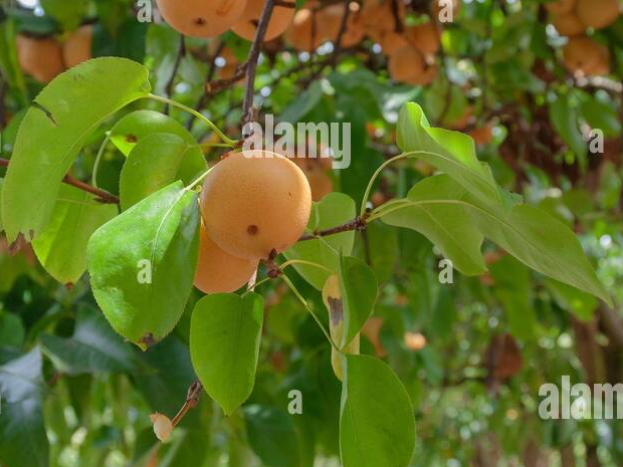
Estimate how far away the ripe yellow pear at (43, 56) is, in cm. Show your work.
Edges: (43, 36), (43, 84)
Real span ≈ 8.0 cm
Apparent span = 84 - 36 = 48 px
Focal length ≈ 890 px
Distance from the camera = focal length × real span / apparent span = 890 × 8.0 / 48 = 148.3 cm
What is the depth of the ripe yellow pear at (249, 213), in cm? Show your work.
Edges: (199, 203), (312, 203)
Real span ≈ 7.7 cm
Apparent span = 312 - 199 = 113 px
Distance from the camera = focal length × real span / apparent span = 890 × 7.7 / 113 = 60.6 cm
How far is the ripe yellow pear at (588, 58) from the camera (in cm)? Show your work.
Edges: (562, 55), (609, 55)
Real span ≈ 10.1 cm
Apparent span = 609 - 562 = 47 px
Distance from the camera = focal length × real span / apparent span = 890 × 10.1 / 47 = 191.3 cm
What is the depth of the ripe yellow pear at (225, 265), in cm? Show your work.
Edges: (199, 234), (256, 272)
Real span ≈ 5.2 cm
Apparent span = √((256 - 199)² + (272 - 234)²) = 69 px
Distance from the camera = focal length × real span / apparent span = 890 × 5.2 / 69 = 67.1 cm
